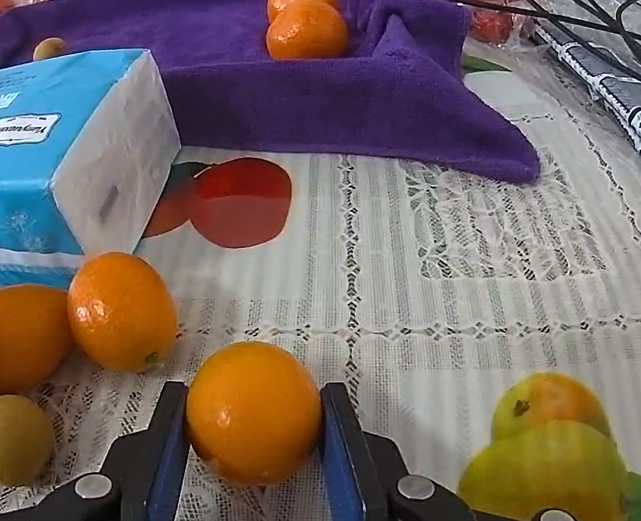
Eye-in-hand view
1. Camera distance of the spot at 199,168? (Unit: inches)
Approx. 7.9 in
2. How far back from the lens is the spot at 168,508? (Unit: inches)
Approx. 3.1 in
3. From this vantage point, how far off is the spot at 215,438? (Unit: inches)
Approx. 3.8 in
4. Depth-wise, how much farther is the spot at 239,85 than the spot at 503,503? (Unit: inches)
Approx. 3.3 in
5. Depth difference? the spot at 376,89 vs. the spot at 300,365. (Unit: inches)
Approx. 3.1 in
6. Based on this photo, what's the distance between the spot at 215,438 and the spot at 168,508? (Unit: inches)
Approx. 0.8 in
